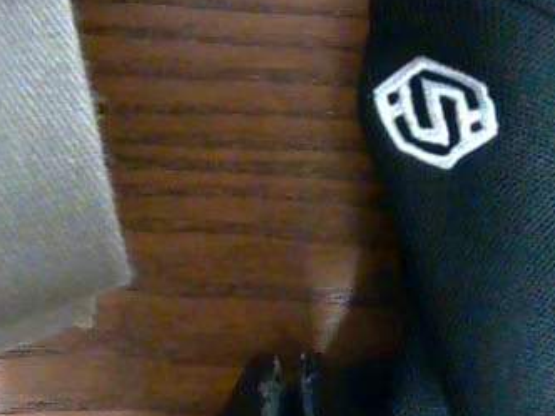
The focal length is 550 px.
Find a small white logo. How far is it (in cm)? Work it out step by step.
Pixel: (432, 102)
Edges: (405, 65), (466, 152)
Span in pixels = sqrt((466 - 405)**2 + (152 - 65)**2) = 106 px
Real span ~ 1.7 cm
Distance from the camera = focal length * real span / span in pixels = 550 * 1.7 / 106 = 8.8 cm
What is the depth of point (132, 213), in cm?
9.5
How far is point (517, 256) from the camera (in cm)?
8.4
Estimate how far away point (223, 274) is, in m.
0.098
